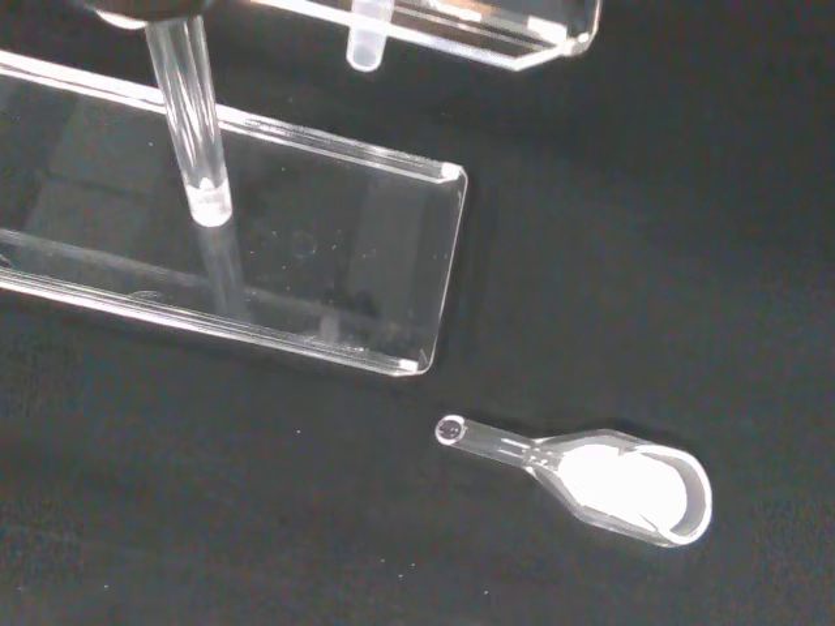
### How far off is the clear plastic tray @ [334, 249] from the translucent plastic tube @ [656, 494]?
Approx. 6.3 in.

